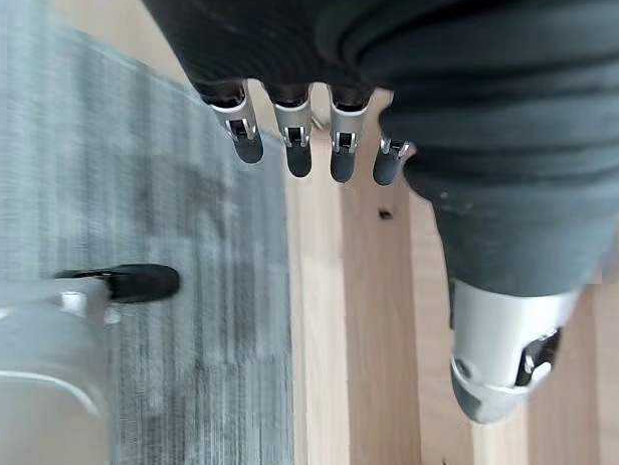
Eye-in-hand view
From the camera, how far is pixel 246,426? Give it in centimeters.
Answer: 63.2cm
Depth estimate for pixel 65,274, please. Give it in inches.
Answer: 20.2in
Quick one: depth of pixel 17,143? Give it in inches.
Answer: 19.9in
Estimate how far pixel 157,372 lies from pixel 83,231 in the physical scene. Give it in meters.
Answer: 0.270m
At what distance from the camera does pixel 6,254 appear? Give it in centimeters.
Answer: 48.0cm
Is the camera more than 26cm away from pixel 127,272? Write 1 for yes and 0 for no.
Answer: 1
